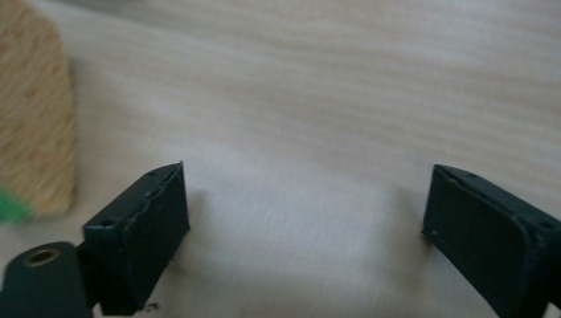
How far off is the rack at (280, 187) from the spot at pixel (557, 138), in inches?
I'd need a view that shows the rack, and this one doesn't.
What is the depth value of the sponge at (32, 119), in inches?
It's 4.0 inches away.
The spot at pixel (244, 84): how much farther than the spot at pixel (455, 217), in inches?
Something like 1.9 inches.
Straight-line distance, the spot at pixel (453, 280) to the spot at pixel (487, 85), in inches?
Looks like 3.4 inches.
